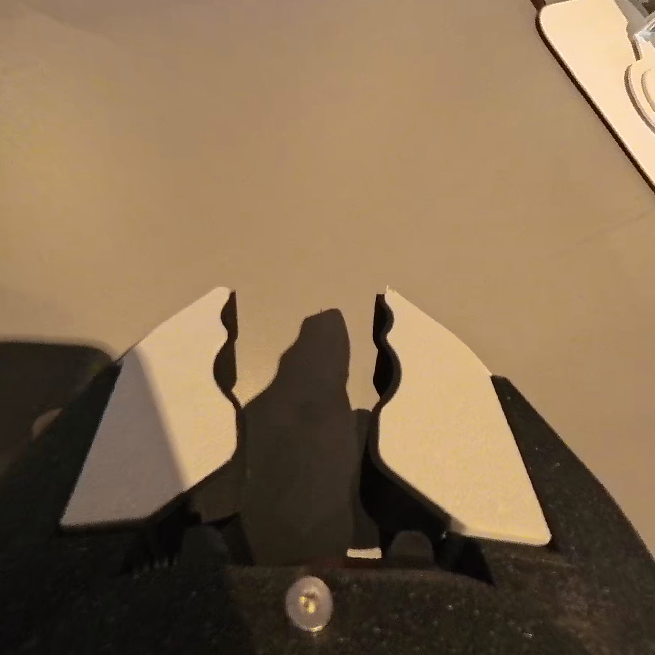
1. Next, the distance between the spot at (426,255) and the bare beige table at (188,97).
13.2 centimeters
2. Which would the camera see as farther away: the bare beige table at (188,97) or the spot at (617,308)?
The spot at (617,308)
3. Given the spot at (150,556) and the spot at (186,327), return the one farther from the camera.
The spot at (186,327)
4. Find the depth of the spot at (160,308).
14.4 centimeters
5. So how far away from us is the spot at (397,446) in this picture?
7.7 centimeters
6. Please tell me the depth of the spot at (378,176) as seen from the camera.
20.5 centimeters
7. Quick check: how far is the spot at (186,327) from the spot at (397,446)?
6.1 centimeters
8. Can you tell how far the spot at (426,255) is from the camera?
20.3 centimeters
